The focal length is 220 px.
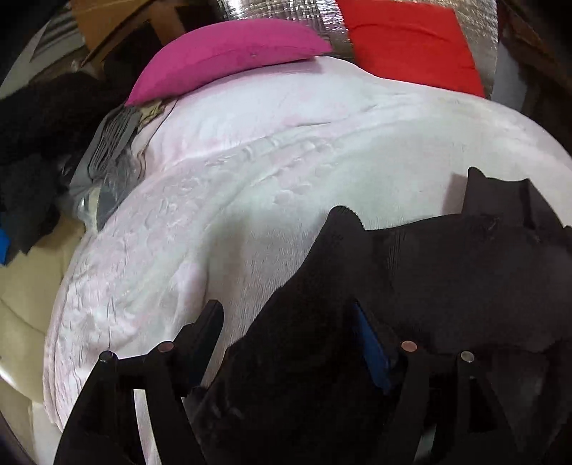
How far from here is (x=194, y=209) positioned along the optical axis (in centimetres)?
22.1

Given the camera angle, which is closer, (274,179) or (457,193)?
(457,193)

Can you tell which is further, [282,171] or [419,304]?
[282,171]

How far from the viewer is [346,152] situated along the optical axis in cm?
21.3

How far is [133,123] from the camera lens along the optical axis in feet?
1.10

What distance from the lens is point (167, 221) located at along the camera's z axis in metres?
0.23

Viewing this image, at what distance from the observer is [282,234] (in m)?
0.17

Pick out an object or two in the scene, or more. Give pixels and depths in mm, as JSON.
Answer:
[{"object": "pale pink-white textured bed cover", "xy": [286, 142], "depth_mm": 253}, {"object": "dark brown-black ribbed knit garment", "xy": [429, 268], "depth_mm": 109}]

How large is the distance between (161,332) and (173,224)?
12.3 centimetres

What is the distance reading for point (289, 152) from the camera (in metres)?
0.24

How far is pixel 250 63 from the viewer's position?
259mm

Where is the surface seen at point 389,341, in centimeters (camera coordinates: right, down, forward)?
(4.1, 3.7, 7.3)

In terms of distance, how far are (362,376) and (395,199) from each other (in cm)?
13.7

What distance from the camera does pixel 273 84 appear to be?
11.02 inches

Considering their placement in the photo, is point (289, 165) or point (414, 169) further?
point (289, 165)

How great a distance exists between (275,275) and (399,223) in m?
0.10

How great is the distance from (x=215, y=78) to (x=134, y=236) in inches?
11.92

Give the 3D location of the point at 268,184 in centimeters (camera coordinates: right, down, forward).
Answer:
(-1.6, -6.1, 21.1)
